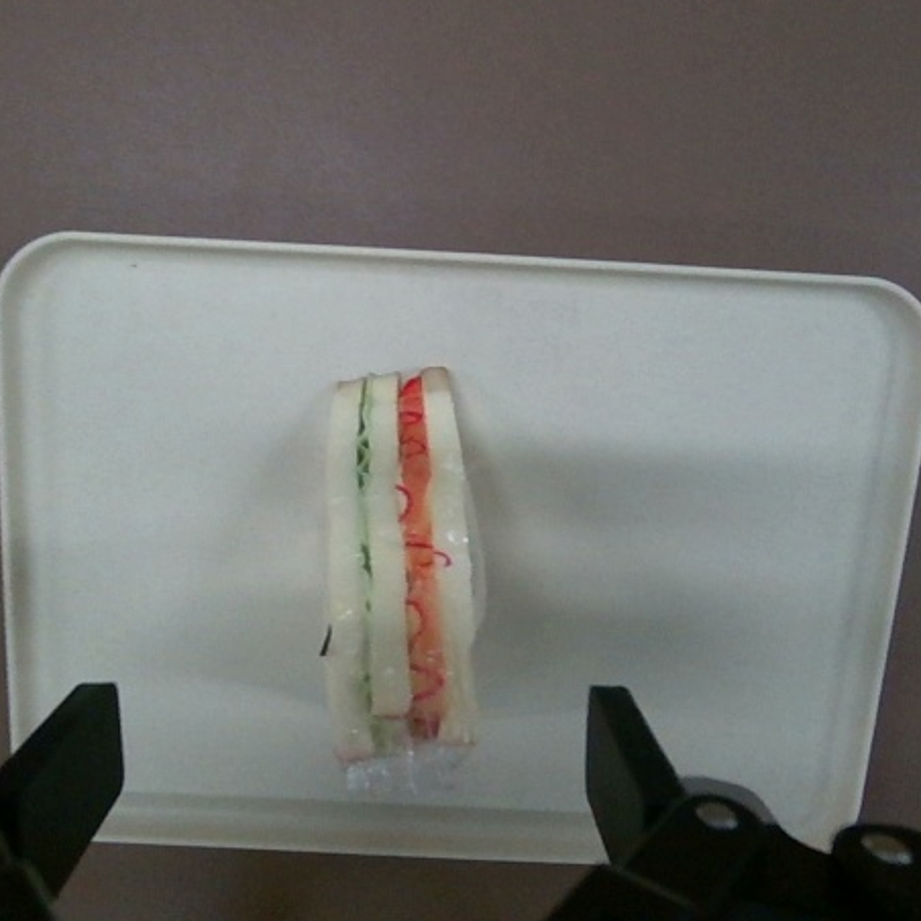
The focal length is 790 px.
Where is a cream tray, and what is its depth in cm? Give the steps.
Location: (151, 471)
Opposite edges: (0, 532), (900, 581)
Size in pixels = √((900 - 0)² + (581 - 532)²) = 901 px
Actual size ≈ 38.5 cm
Depth = focal length · actual size / size in pixels = 790 · 38.5 / 901 = 33.8 cm
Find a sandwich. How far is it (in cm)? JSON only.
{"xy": [404, 565], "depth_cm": 27.4}
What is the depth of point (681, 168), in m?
0.315
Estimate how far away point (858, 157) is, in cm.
31.4
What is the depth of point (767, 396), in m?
0.329
